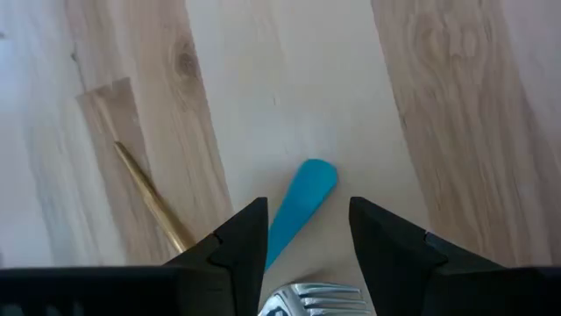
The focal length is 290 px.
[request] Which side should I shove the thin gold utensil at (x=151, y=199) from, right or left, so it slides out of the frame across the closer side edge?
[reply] right
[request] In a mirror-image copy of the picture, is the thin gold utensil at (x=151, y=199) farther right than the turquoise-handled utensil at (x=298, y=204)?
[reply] yes
